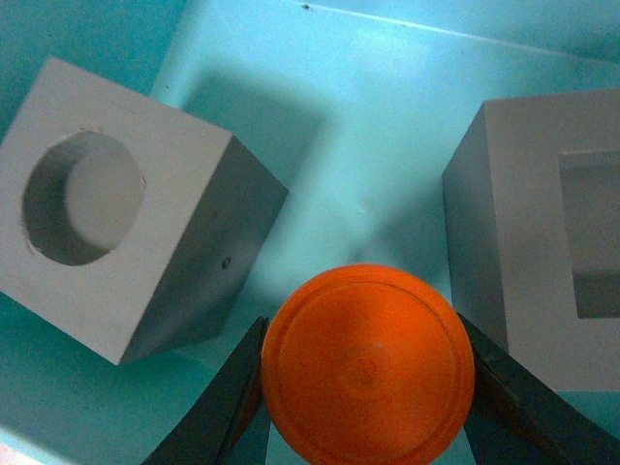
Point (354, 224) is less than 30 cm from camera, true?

yep

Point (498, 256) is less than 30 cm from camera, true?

yep

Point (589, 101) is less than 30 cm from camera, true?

yep

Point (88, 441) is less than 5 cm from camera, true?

nope

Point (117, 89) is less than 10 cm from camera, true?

nope

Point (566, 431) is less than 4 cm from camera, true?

nope

